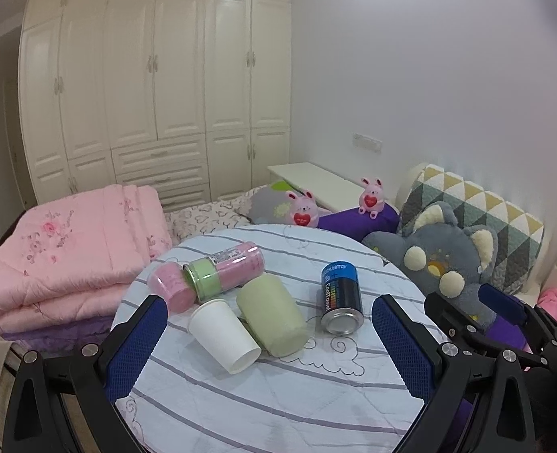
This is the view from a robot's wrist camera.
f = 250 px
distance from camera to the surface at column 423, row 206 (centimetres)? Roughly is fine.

Maybe 92 centimetres.

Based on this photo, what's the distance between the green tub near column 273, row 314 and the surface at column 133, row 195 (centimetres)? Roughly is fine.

They're about 129 centimetres apart.

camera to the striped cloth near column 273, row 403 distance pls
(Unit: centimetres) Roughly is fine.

24 centimetres, roughly.

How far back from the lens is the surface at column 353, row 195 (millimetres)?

1448 millimetres from the camera.

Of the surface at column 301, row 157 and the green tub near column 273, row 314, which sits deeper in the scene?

The surface at column 301, row 157, it's more distant.

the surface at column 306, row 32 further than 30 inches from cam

Yes

